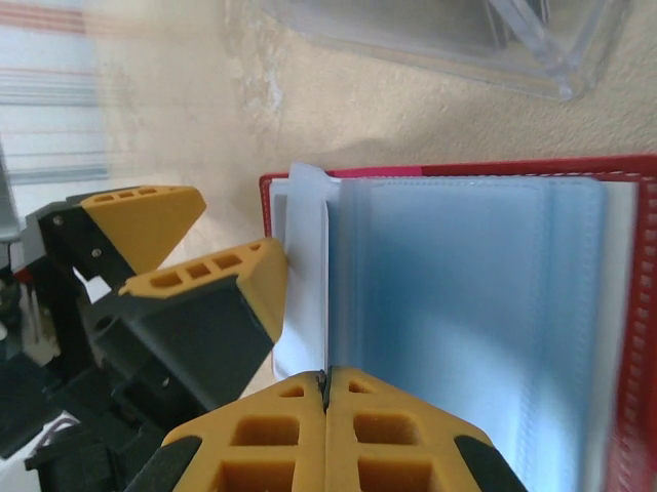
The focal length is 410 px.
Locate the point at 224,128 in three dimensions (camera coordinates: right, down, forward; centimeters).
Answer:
(-5.8, -6.5, 22.9)

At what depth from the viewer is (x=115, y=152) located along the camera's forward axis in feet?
1.75

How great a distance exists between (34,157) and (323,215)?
2.147 ft

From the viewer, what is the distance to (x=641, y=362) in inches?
3.06

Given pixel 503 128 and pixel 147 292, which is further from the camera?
pixel 147 292

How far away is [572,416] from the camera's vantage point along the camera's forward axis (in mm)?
89

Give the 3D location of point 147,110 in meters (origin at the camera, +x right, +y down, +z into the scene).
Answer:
(-0.162, -0.121, 0.365)

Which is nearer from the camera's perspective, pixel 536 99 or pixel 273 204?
pixel 536 99

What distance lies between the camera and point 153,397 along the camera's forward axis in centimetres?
13.9

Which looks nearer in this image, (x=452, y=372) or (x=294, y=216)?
(x=452, y=372)

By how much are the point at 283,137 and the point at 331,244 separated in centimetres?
5.7

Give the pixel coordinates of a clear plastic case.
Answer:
[462, 42]

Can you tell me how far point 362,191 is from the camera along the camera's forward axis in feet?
0.46

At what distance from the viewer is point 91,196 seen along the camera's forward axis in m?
0.23

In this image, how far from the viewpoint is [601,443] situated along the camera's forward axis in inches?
3.37

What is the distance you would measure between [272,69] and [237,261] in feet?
0.28

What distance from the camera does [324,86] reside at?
0.15 meters

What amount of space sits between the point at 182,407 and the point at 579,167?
0.14 m
